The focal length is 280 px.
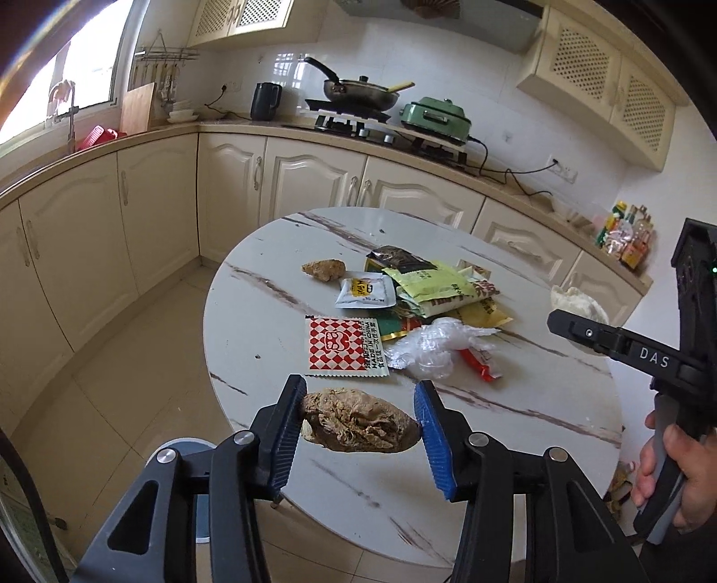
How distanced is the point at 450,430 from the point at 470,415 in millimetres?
153

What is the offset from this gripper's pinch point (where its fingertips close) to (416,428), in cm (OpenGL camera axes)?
(2.3, -1.1, 2.2)

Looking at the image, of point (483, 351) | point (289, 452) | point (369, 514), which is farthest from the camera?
point (483, 351)

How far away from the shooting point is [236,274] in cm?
28.2

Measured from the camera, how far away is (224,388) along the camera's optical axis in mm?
183

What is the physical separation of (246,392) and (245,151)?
3.618ft

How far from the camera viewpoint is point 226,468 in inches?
2.47

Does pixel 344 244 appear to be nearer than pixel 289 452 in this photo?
No

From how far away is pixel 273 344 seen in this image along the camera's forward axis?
22.5cm

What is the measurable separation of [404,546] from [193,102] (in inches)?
83.56

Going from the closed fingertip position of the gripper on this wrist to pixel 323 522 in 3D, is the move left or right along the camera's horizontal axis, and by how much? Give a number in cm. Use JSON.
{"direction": "left", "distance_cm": 2.2}

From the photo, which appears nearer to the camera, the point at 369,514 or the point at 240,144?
the point at 369,514

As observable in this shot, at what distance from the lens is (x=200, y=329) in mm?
1091

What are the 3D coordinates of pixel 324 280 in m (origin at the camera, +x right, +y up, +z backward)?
(-0.041, 0.040, -0.307)

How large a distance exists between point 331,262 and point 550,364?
293 mm

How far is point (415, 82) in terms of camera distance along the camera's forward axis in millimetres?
1048

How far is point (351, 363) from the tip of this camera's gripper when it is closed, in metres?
0.10

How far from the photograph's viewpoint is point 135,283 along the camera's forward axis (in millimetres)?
964

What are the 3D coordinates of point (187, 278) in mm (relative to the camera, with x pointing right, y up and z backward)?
(-936, 202, -1307)

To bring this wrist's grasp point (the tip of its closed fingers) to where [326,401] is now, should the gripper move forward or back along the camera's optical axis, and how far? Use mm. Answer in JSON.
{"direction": "back", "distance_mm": 25}

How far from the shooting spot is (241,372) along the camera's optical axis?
0.647ft

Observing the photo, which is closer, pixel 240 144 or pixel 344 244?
pixel 344 244

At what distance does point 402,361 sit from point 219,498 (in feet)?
0.66

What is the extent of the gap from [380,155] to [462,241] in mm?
497

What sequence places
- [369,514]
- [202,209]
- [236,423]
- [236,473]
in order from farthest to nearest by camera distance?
1. [202,209]
2. [236,423]
3. [369,514]
4. [236,473]

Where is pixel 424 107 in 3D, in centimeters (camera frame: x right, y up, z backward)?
(21.4, 72.3, -77.5)

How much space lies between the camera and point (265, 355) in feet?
0.71
